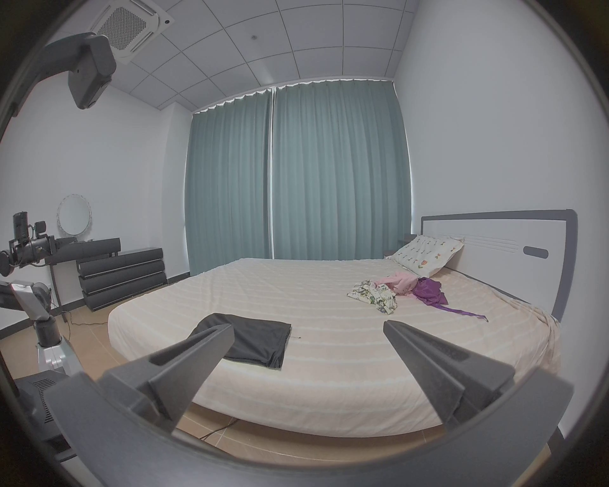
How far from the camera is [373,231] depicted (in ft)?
6.32

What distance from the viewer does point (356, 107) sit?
1.74 metres

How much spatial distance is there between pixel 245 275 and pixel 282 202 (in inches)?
46.02

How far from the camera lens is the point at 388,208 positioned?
1862mm

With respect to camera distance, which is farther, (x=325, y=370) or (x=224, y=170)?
(x=224, y=170)

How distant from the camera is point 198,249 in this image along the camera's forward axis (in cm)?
235.6

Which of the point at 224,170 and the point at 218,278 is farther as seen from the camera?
the point at 224,170

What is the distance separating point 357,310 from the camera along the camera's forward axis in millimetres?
661

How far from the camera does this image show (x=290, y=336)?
1.670 ft

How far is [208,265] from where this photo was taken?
2.36 meters

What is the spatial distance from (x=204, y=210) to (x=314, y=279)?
210.6 centimetres

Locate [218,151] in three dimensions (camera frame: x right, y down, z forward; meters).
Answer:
(-1.306, -1.397, 2.116)

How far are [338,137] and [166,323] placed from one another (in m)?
2.36

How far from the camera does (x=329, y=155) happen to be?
189.0 cm

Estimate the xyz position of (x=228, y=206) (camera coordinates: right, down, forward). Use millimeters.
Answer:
(-1086, -538, 2191)

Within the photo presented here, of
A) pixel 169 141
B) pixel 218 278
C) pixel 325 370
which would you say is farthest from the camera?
pixel 169 141

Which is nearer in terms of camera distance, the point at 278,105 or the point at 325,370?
the point at 325,370

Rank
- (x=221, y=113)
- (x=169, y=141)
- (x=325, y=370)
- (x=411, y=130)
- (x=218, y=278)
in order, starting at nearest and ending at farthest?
1. (x=325, y=370)
2. (x=218, y=278)
3. (x=411, y=130)
4. (x=169, y=141)
5. (x=221, y=113)

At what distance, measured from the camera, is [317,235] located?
80.03 inches

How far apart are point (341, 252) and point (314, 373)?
1.73 meters

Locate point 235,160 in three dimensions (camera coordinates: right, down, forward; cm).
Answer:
(-97.7, -119.4, 209.2)

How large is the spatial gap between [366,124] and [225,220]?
232.1 centimetres

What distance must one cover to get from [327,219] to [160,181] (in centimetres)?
242.8
